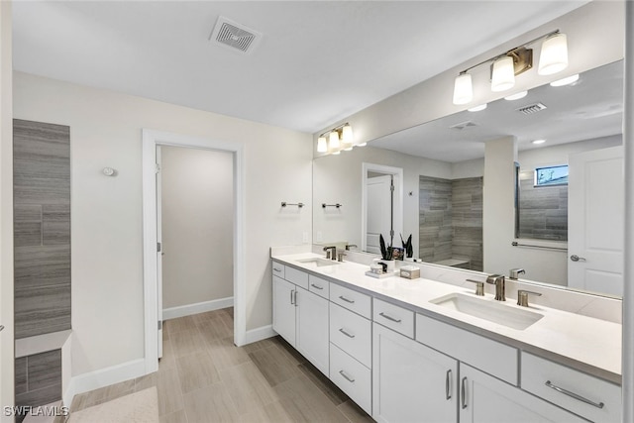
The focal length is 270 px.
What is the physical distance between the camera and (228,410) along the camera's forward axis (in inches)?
75.4

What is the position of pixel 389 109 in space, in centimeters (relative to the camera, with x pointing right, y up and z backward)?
(62, 86, -227)

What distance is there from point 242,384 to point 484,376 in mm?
1812

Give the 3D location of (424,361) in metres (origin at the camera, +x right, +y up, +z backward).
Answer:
(0.56, -0.78, -1.41)

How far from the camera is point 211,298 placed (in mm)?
3844

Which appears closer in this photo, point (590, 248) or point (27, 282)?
point (590, 248)

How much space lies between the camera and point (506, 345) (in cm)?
111

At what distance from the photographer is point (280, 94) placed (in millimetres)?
2258

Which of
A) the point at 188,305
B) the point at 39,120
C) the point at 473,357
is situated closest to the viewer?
the point at 473,357

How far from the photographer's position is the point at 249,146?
2877mm

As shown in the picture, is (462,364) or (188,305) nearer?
(462,364)

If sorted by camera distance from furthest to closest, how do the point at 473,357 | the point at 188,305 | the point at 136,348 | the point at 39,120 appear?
the point at 188,305 > the point at 136,348 > the point at 39,120 > the point at 473,357

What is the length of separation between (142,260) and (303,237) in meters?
1.64

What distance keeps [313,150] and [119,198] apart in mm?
2030

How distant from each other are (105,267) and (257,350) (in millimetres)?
1560

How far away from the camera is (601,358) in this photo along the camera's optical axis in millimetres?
949

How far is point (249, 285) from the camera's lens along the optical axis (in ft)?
9.46

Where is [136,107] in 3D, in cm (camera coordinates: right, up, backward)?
(-154, 89, -229)

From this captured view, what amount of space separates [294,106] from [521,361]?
2.35 m

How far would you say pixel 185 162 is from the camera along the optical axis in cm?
365

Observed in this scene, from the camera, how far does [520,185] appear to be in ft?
5.21

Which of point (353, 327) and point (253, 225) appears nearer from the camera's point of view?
point (353, 327)

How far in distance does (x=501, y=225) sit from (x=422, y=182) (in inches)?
25.5
